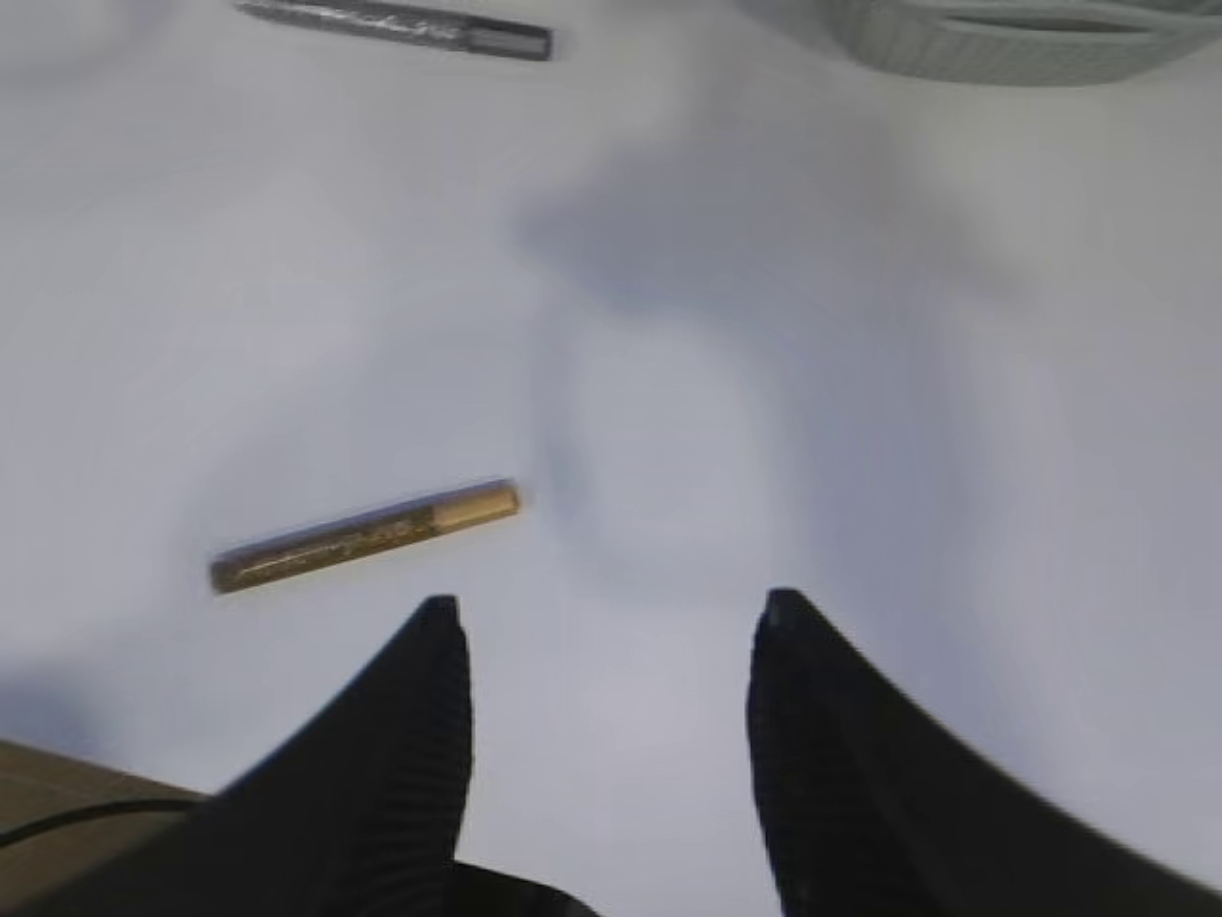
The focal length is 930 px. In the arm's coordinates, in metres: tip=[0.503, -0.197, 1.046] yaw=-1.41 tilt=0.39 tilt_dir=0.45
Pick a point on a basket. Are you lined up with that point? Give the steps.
Basket: pixel (999, 42)
Spot straight below the gripper: (667, 448)
Offset right in the image ≈ 0.107 m
Offset up in the image ≈ 0.135 m
Image right, in the arm's axes = (cos(yaw), sin(yaw)) = (cos(-1.41), sin(-1.41)) = (0.160, -0.987)
Image up, in the arm's axes = (-sin(yaw), cos(yaw)) = (0.987, 0.160)
Move = offset right · image right + offset up · image up = 0.107 · (0.160, -0.987) + 0.135 · (0.987, 0.160) = (0.150, -0.084) m
Target = tip + move = (0.503, -0.197) + (0.150, -0.084) = (0.653, -0.281) m
Length of the move = √(0.150² + (-0.084)²) = 0.172 m
Lined up (within 0.02 m)? 0.172 ≥ 0.02, so no
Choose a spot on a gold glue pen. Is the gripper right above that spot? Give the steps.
Gold glue pen: pixel (256, 564)
Spot straight below the gripper: (667, 448)
Offset right in the image ≈ -0.166 m
Offset up in the image ≈ -0.046 m
Image right, in the arm's axes = (cos(yaw), sin(yaw)) = (cos(-1.41), sin(-1.41)) = (0.160, -0.987)
Image up, in the arm's axes = (-sin(yaw), cos(yaw)) = (0.987, 0.160)
Move = offset right · image right + offset up · image up = -0.166 · (0.160, -0.987) + (-0.046) · (0.987, 0.160) = (-0.072, 0.156) m
Target = tip + move = (0.503, -0.197) + (-0.072, 0.156) = (0.431, -0.041) m
Length of the move = √((-0.072)² + 0.156²) = 0.172 m
Lined up (within 0.02 m)? 0.172 ≥ 0.02, so no
